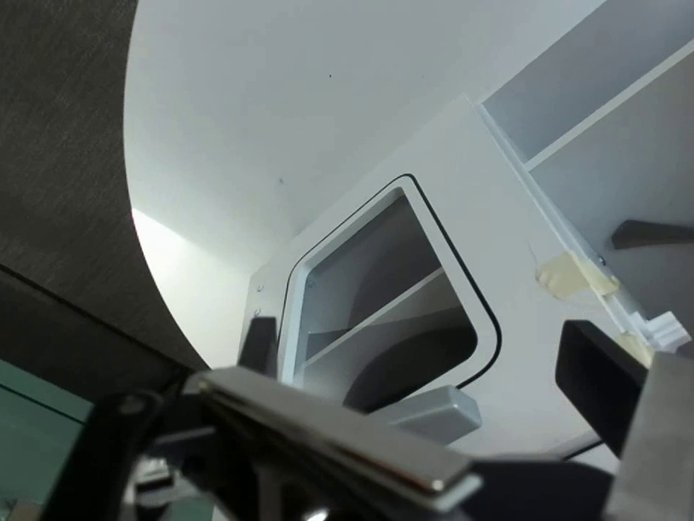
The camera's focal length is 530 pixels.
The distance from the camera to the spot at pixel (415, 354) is 13 in.
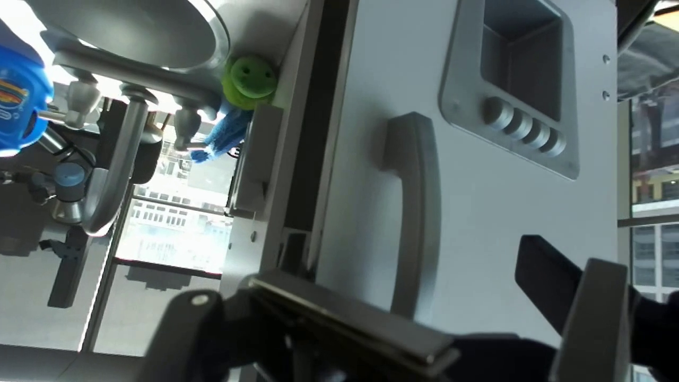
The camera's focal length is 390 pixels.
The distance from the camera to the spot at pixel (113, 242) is 135 in.
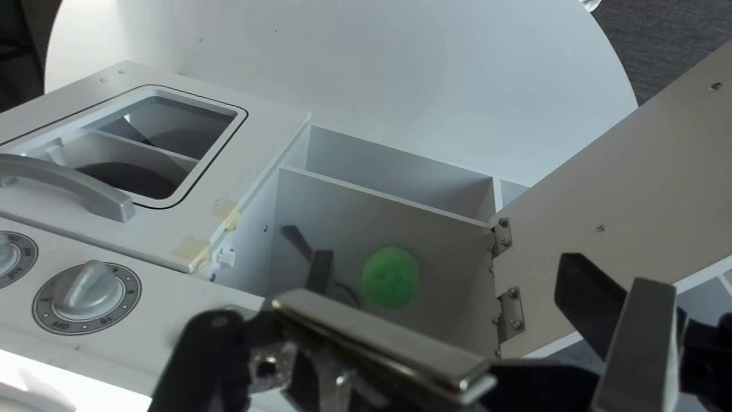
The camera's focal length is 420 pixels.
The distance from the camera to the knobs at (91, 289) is 10 in.
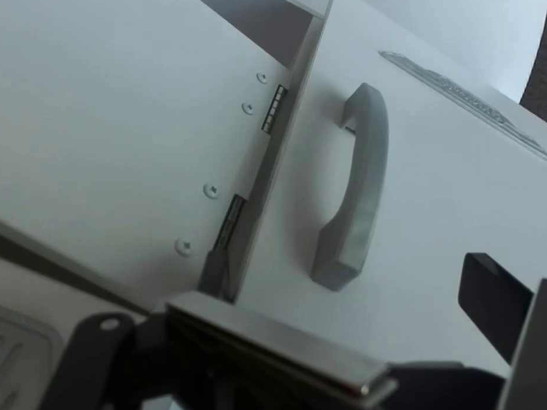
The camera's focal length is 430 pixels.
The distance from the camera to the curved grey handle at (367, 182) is 7 in.
